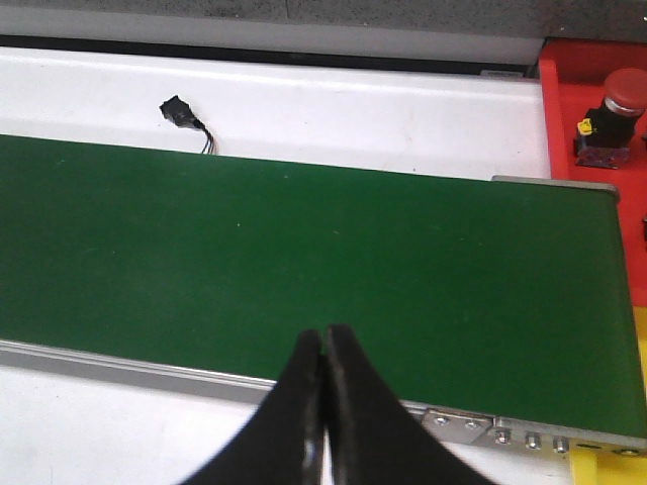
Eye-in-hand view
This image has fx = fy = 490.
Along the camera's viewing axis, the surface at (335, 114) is 46 cm out.
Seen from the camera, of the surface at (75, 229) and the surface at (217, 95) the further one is the surface at (217, 95).
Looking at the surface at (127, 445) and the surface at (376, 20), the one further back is the surface at (376, 20).
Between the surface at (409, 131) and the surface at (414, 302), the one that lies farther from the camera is the surface at (409, 131).
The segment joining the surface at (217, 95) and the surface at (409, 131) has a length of 19 cm.
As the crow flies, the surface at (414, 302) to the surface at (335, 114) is 23 cm.
